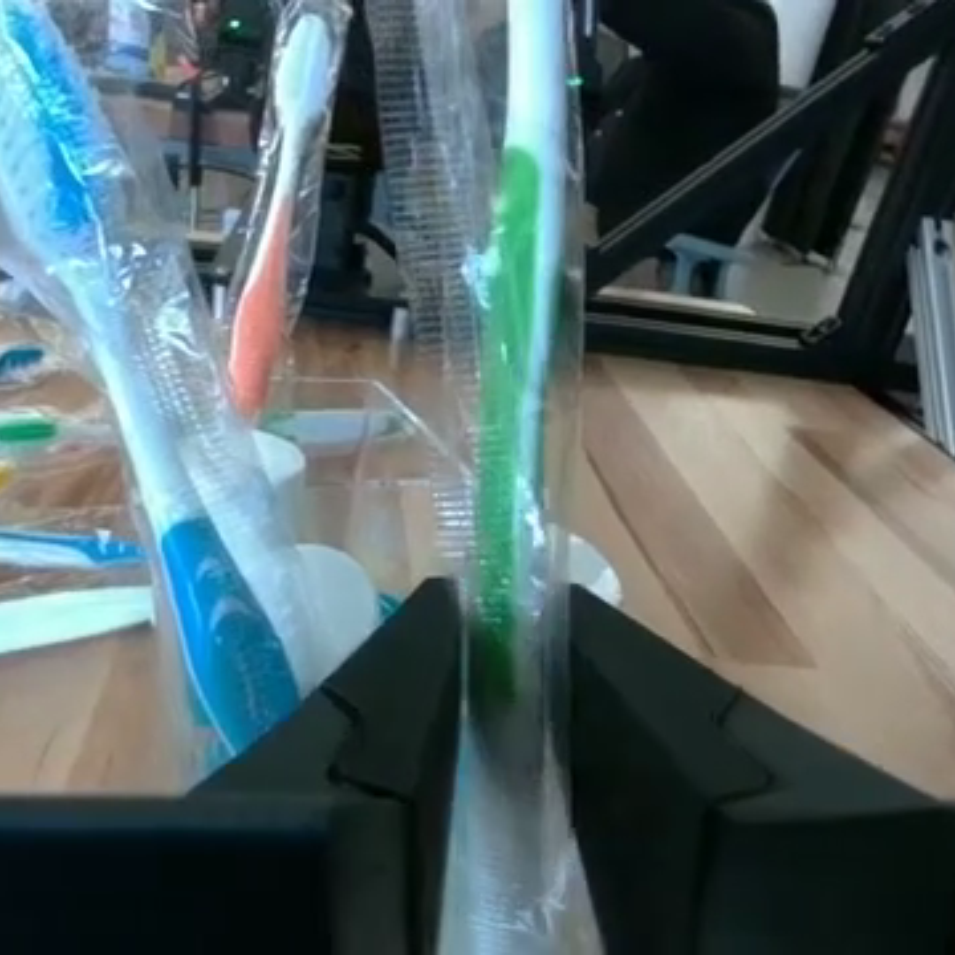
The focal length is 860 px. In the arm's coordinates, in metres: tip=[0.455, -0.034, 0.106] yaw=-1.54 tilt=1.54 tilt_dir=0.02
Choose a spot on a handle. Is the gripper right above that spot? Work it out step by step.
Handle: at (502, 574)
Where the gripper would land: (501, 633)
Offset right in the image ≈ -0.003 m
Offset up in the image ≈ -0.011 m, after correcting for the viewing angle (in raw pixels, the point is above the landing spot)
Image right, in the arm's axes = (cos(yaw), sin(yaw)) = (cos(-1.54), sin(-1.54)) = (0.031, -1.000)
Image up, in the arm's axes = (-sin(yaw), cos(yaw)) = (1.000, 0.031)
Move = offset right * image right + offset up * image up = -0.003 * (0.031, -1.000) + (-0.011) * (1.000, 0.031) = (-0.011, 0.003) m
Target = tip + move = (0.455, -0.034) + (-0.011, 0.003) = (0.444, -0.031) m
Length of the move = sqrt((-0.011)^2 + 0.003^2) = 0.011 m
Lined up (within 0.02 m)? 0.011 < 0.02, so yes
